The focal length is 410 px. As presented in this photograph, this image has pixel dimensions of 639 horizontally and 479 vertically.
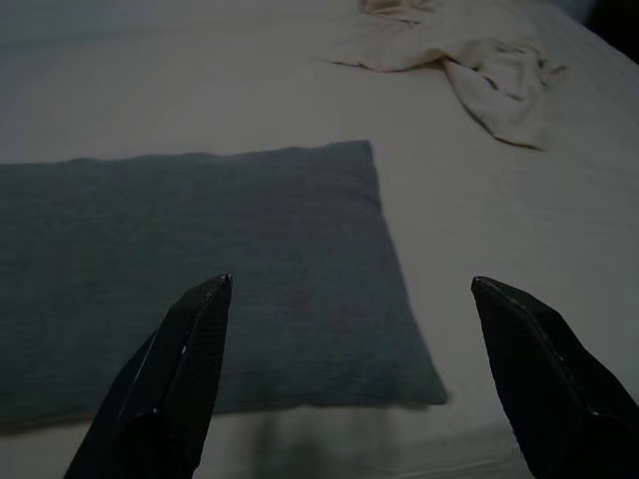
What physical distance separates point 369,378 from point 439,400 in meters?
0.064

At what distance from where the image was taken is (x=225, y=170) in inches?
14.10

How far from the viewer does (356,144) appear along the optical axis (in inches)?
17.40

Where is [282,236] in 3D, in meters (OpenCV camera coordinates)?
(-0.028, 0.002, 0.312)

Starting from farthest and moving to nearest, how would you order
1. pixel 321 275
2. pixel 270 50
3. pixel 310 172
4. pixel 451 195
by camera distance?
pixel 270 50
pixel 451 195
pixel 310 172
pixel 321 275

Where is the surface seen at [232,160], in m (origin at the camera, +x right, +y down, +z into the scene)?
(-0.078, -0.067, 0.369)

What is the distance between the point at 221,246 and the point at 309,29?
698 mm

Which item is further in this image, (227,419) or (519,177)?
(519,177)

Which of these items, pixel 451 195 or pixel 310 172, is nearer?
pixel 310 172

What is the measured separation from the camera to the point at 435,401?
0.954ft

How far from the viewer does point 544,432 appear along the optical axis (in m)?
0.076

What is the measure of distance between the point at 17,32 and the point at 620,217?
113.2 centimetres

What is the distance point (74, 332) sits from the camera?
250 mm

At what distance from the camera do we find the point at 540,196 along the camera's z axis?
52.6cm

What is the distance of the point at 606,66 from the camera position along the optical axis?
750 millimetres

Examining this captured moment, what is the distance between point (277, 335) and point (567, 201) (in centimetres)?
44.4

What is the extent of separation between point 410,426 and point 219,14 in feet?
2.854

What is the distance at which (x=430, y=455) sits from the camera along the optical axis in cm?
32.7

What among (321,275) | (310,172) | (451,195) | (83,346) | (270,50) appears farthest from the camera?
(270,50)

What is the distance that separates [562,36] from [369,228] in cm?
77.6

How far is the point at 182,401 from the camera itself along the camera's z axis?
0.073 meters

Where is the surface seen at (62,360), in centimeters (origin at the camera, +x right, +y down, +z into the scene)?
(-15.3, 7.6, 24.3)

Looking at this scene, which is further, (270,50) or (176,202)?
(270,50)
